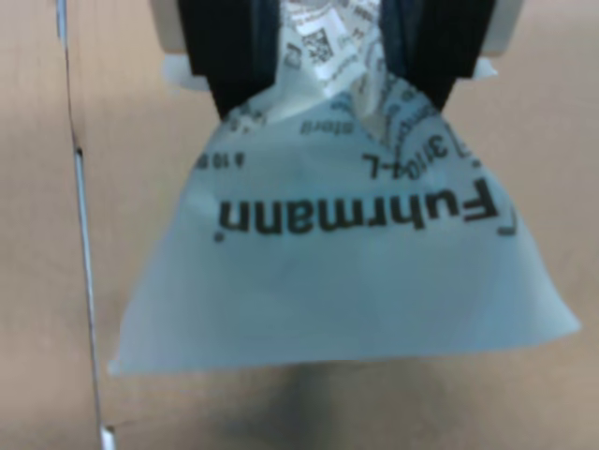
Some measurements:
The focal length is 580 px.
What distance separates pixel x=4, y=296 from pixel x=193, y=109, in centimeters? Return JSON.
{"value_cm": 8.0}
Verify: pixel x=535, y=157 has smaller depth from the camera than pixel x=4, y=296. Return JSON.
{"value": false}
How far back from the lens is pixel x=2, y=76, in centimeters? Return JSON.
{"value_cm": 18.9}
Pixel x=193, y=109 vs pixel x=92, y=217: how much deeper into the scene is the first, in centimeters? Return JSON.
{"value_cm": 3.1}
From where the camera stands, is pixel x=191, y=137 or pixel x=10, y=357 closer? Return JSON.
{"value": "pixel x=10, y=357"}
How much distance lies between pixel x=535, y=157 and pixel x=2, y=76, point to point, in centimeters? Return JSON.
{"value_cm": 17.3}
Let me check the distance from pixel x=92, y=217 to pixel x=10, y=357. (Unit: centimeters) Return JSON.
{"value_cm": 4.2}
